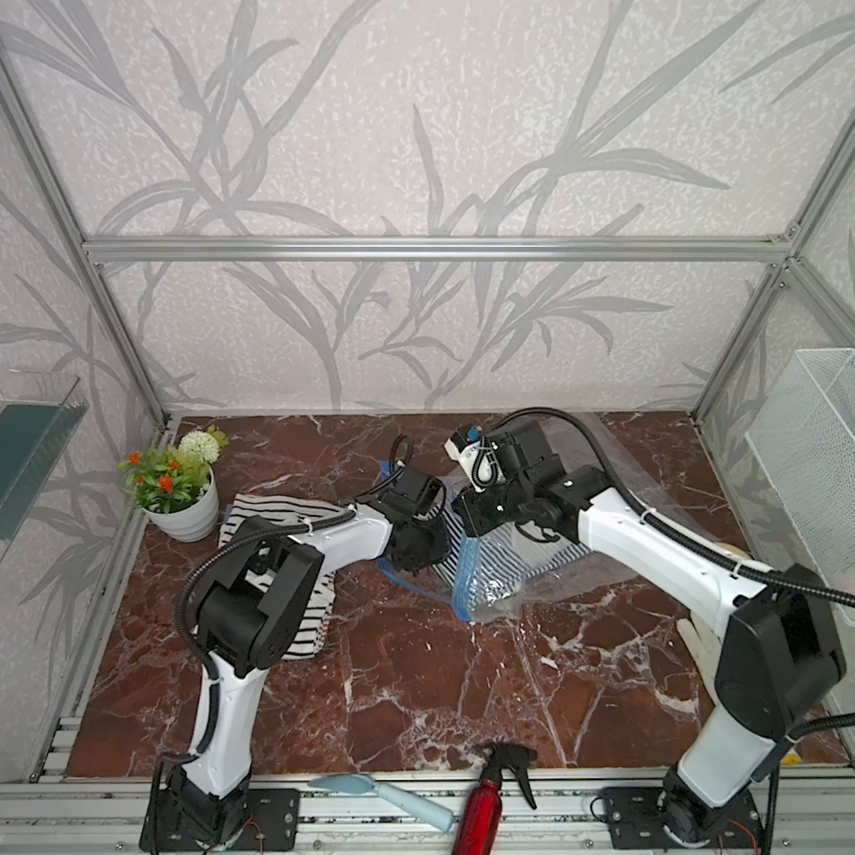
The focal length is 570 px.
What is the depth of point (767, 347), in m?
1.06
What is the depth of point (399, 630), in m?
0.92
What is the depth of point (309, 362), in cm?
117.9
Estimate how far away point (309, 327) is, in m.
1.11
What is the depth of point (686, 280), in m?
1.04
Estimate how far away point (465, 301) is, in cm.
106.6
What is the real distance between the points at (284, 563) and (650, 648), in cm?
63.5
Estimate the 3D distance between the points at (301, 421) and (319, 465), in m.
0.13
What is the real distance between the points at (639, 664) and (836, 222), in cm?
76.0
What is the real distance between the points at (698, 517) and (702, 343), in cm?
35.8
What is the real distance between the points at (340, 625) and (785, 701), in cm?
63.1
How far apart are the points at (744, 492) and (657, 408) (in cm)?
25.1
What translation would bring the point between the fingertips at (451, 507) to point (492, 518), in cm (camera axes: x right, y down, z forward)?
4.7, 0.7, -10.6
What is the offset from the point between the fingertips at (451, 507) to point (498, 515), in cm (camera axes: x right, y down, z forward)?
5.3, 0.1, -12.3
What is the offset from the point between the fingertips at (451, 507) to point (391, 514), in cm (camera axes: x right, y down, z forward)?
-8.9, -0.1, -11.6
